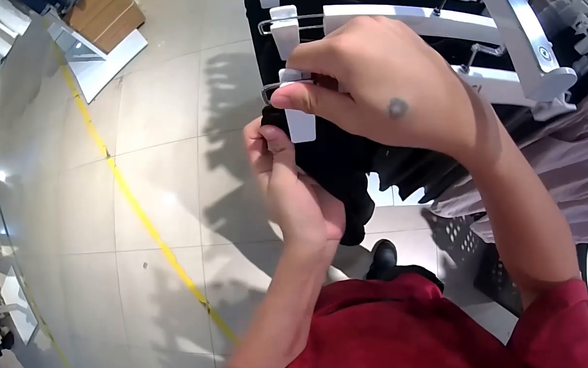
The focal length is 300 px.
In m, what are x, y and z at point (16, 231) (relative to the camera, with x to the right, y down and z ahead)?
(-2.541, 0.296, 1.841)

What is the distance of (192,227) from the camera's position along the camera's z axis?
1.541 metres

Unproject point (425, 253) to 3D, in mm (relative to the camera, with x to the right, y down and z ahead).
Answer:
(651, 321, 1355)

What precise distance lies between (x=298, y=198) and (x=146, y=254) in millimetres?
1616

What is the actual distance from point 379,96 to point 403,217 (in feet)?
4.416

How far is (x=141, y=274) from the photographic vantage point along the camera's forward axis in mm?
1531

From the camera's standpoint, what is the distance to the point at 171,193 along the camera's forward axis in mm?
1592

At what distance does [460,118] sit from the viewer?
0.498ft

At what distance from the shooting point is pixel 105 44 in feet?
5.562

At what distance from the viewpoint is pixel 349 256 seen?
4.552 feet

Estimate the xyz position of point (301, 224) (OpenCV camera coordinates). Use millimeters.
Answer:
(6, 33, 244)

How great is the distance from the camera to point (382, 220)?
1424 millimetres

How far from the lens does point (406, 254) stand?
1386 mm

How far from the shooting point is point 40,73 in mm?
1937
